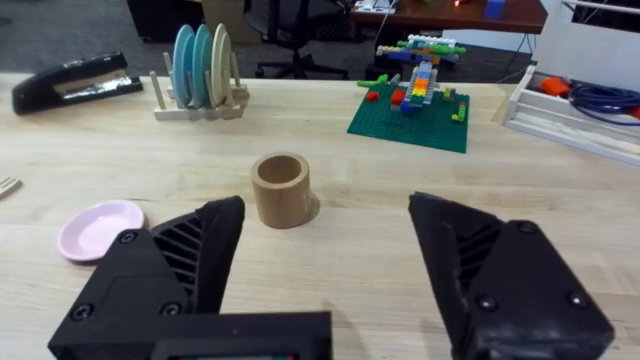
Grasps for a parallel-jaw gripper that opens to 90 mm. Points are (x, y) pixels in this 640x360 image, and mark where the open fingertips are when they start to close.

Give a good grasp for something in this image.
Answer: [[243, 195], [319, 187]]

